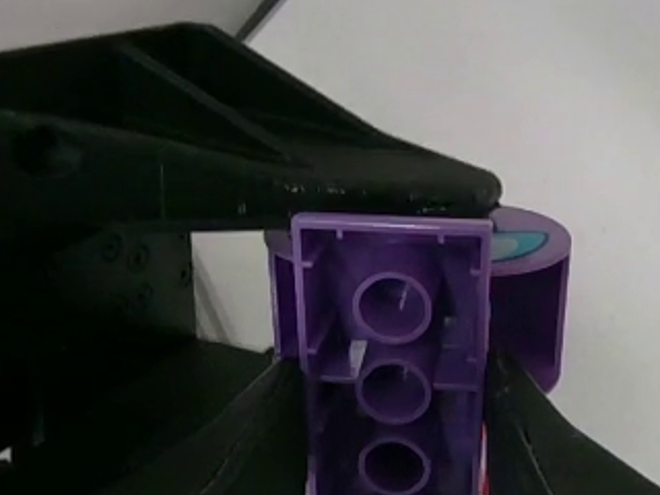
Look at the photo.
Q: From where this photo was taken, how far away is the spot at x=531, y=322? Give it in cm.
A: 15.6
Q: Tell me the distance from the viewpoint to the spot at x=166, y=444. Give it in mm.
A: 168
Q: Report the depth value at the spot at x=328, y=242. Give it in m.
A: 0.134
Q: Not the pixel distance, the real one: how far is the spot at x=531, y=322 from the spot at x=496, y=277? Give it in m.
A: 0.012
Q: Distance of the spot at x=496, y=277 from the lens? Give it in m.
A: 0.155
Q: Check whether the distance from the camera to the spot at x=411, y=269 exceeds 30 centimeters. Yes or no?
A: no
